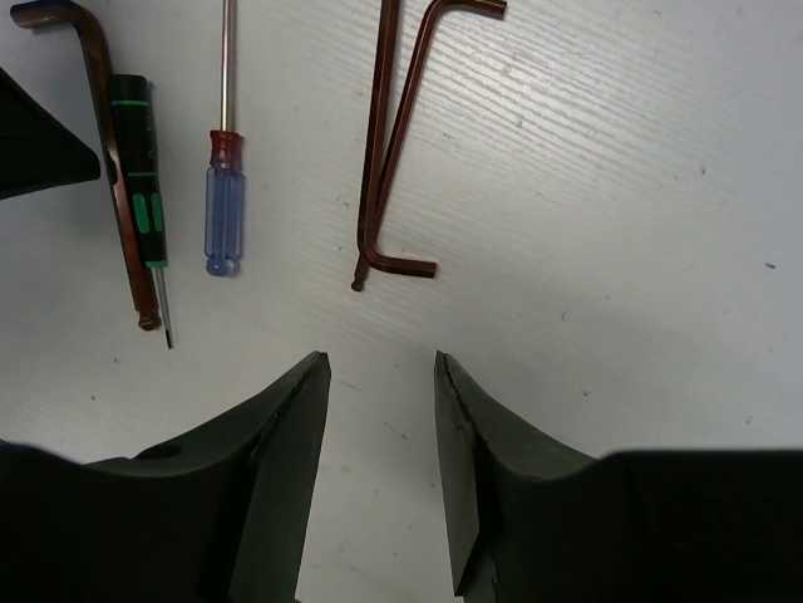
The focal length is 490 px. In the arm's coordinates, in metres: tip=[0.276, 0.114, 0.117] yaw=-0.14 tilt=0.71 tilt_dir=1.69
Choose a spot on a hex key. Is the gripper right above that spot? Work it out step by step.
Hex key: pixel (95, 50)
Where the gripper would land: (433, 301)
Error right in the image ≈ -0.175 m
Error up in the image ≈ 0.124 m
Image right, in the arm's axes = (cos(yaw), sin(yaw)) = (cos(-0.14), sin(-0.14)) = (0.990, -0.140)
Image up, in the arm's axes = (-sin(yaw), cos(yaw)) = (0.140, 0.990)
Move = error right · image right + error up · image up = -0.175 · (0.990, -0.140) + 0.124 · (0.140, 0.990) = (-0.156, 0.147) m
Goal = tip + move = (0.276, 0.114) + (-0.156, 0.147) = (0.120, 0.261) m
Length of the move = √((-0.156)² + 0.147²) = 0.214 m
Lined up (within 0.02 m)? 0.214 ≥ 0.02, so no
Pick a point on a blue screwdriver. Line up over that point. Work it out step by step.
Blue screwdriver: pixel (223, 176)
Where the gripper would land: (433, 301)
Error right in the image ≈ -0.106 m
Error up in the image ≈ 0.061 m
Image right, in the arm's axes = (cos(yaw), sin(yaw)) = (cos(-0.14), sin(-0.14)) = (0.990, -0.140)
Image up, in the arm's axes = (-sin(yaw), cos(yaw)) = (0.140, 0.990)
Move = error right · image right + error up · image up = -0.106 · (0.990, -0.140) + 0.061 · (0.140, 0.990) = (-0.096, 0.075) m
Goal = tip + move = (0.276, 0.114) + (-0.096, 0.075) = (0.180, 0.189) m
Length of the move = √((-0.096)² + 0.075²) = 0.122 m
Lined up already (within 0.02 m)? 0.122 ≥ 0.02, so no
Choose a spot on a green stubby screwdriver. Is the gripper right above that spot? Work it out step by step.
Green stubby screwdriver: pixel (129, 94)
Where the gripper would land: (433, 301)
Error right in the image ≈ -0.154 m
Error up in the image ≈ 0.101 m
Image right, in the arm's axes = (cos(yaw), sin(yaw)) = (cos(-0.14), sin(-0.14)) = (0.990, -0.140)
Image up, in the arm's axes = (-sin(yaw), cos(yaw)) = (0.140, 0.990)
Move = error right · image right + error up · image up = -0.154 · (0.990, -0.140) + 0.101 · (0.140, 0.990) = (-0.138, 0.122) m
Goal = tip + move = (0.276, 0.114) + (-0.138, 0.122) = (0.138, 0.236) m
Length of the move = √((-0.138)² + 0.122²) = 0.184 m
Lined up (within 0.02 m)? 0.184 ≥ 0.02, so no
